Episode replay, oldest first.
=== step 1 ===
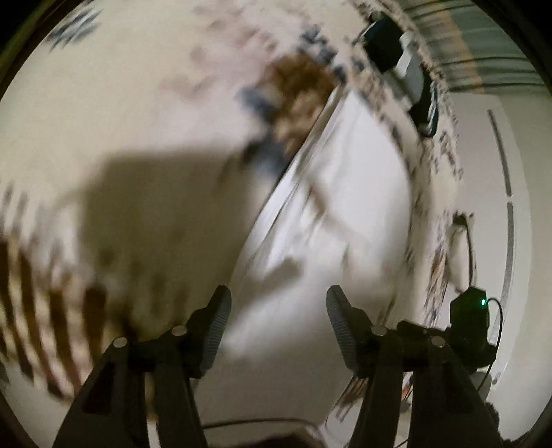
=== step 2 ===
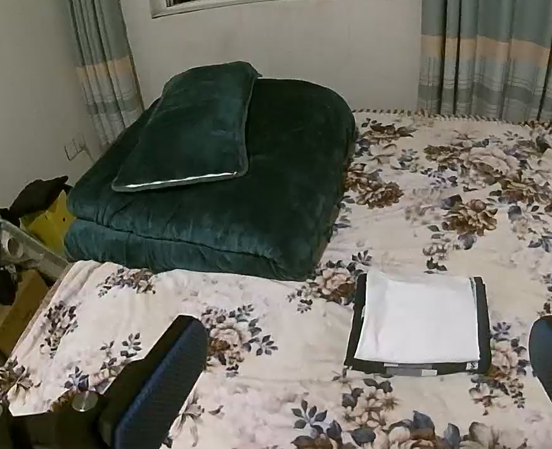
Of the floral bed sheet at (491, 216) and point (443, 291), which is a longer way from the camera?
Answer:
the floral bed sheet at (491, 216)
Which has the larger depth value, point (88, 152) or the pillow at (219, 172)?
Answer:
point (88, 152)
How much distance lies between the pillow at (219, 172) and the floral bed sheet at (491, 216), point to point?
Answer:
75.3 centimetres
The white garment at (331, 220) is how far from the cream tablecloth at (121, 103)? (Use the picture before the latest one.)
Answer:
19.9 centimetres
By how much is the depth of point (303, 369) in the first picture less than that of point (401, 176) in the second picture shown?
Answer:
95.5 centimetres
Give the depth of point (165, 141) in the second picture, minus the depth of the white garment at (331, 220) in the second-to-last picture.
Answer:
89.6 centimetres
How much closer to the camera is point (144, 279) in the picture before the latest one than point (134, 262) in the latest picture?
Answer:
94.1 centimetres
